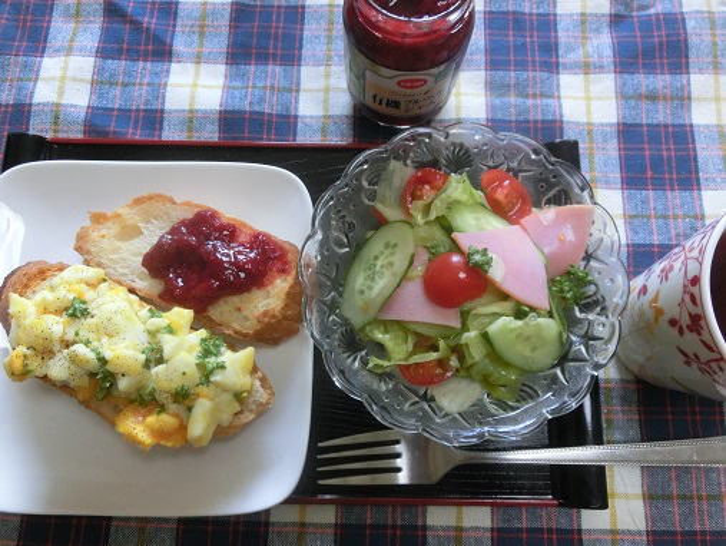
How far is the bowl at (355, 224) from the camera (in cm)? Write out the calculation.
Edges: (300, 282), (628, 282)
Physical span ≈ 16.5 cm
Apparent span = 628 - 300 = 328 px
Focal length ≈ 520 px
Depth = focal length * physical span / apparent span = 520 * 16.5 / 328 = 26.2 cm
